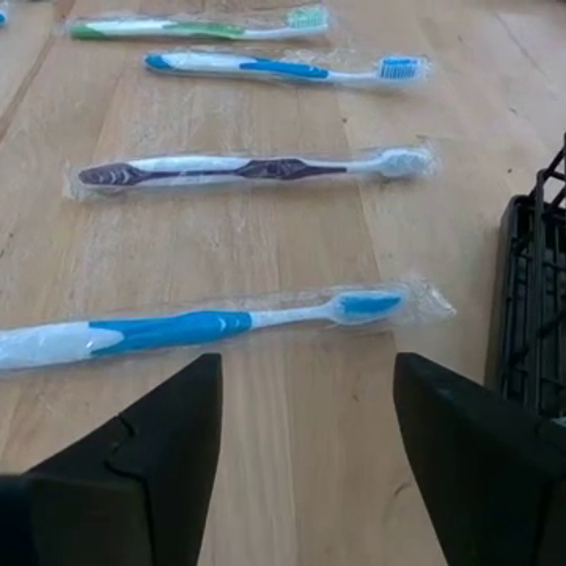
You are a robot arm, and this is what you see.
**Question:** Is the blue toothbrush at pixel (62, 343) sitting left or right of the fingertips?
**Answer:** left

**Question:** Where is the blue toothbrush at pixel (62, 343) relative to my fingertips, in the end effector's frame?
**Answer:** left 8.2 cm, down 2.8 cm, forward 6.8 cm

